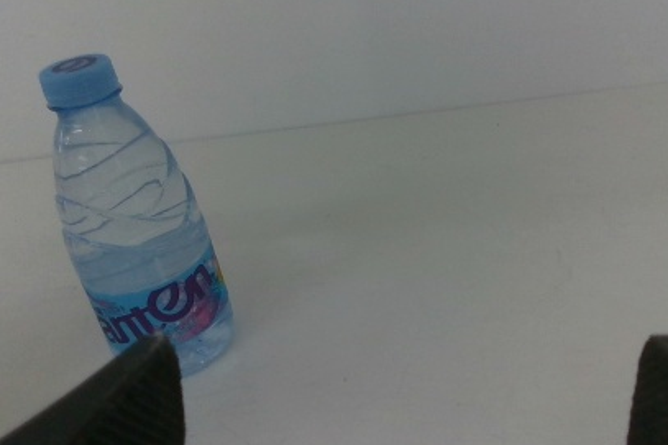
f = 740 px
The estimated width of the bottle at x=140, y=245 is 6.3 centimeters.
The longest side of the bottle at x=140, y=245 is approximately 16.5 centimeters.
